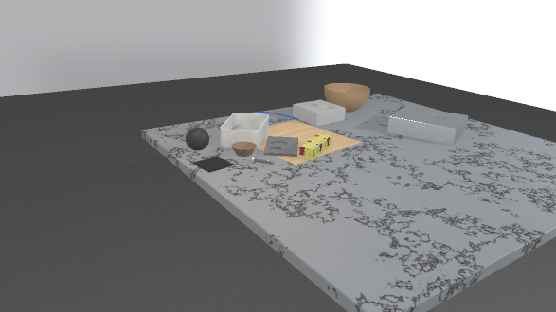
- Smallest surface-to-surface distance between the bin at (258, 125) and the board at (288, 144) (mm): 11
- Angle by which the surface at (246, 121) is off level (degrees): 90
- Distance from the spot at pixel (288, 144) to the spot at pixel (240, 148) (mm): 145
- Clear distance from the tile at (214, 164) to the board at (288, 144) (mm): 106
